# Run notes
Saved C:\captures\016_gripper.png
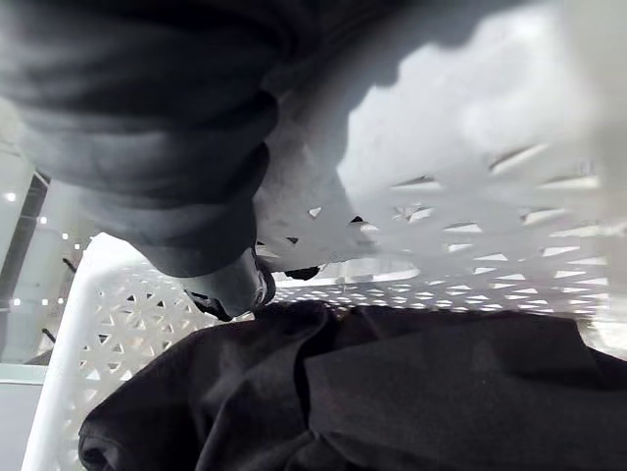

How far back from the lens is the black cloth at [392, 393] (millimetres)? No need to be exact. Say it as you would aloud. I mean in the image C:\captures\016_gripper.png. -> one hundred twenty-nine millimetres
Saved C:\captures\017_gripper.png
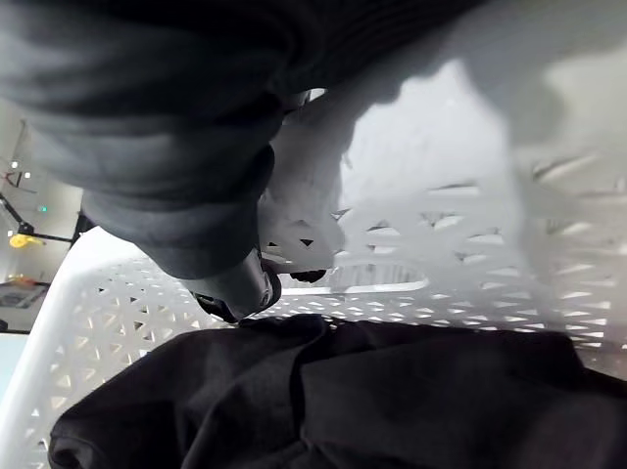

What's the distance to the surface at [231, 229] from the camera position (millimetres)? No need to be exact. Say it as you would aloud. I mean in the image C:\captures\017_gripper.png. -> sixty-two millimetres
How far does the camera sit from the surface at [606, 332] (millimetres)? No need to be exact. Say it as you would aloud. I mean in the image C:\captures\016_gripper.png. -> one hundred thirty millimetres
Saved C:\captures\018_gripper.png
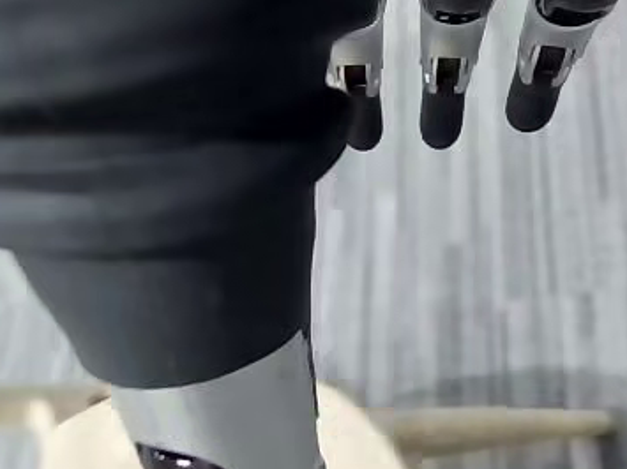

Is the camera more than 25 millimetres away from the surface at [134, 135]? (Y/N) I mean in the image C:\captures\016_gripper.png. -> Y
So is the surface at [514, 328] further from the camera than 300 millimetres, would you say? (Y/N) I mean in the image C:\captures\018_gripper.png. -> Y
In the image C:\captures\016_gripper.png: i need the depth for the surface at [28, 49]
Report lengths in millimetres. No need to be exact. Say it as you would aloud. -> thirty-five millimetres
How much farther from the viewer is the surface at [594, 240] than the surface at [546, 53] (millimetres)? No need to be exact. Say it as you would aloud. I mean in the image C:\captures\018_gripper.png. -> four hundred sixty millimetres
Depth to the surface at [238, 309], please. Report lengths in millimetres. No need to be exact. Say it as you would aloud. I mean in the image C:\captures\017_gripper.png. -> eighty-six millimetres
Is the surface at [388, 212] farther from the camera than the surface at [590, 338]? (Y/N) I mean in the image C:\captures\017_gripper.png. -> N
